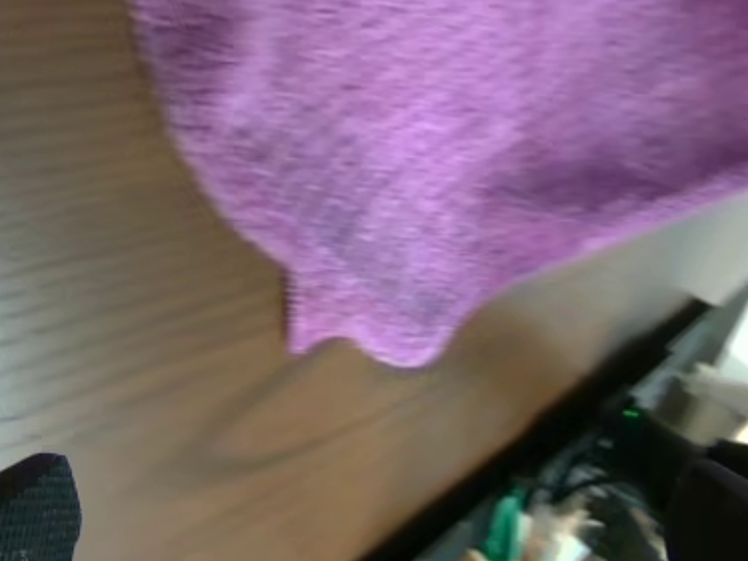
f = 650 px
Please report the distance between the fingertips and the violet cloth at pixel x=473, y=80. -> About 0.16 metres
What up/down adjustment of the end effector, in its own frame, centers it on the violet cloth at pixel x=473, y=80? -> Up: 0.03 metres
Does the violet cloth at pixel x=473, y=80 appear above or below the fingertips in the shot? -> Above
